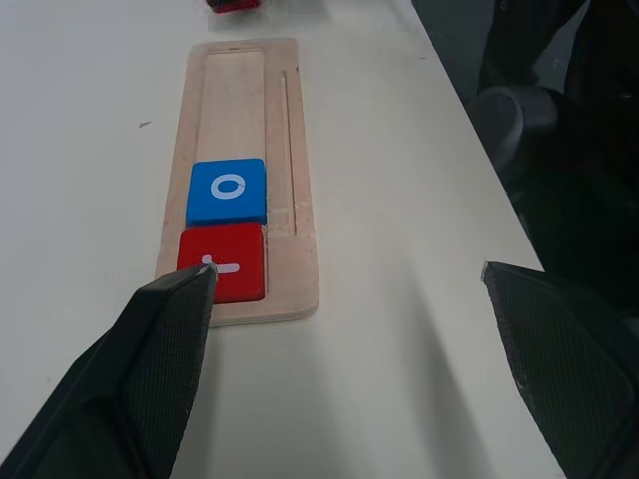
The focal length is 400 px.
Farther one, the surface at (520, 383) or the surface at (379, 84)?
surface at (379, 84)
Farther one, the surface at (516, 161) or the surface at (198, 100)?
surface at (516, 161)
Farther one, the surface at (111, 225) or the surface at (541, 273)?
surface at (111, 225)
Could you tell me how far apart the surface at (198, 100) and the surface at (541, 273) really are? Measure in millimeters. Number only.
164
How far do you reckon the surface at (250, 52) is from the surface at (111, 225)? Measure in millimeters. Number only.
117
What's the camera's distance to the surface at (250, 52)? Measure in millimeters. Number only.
207
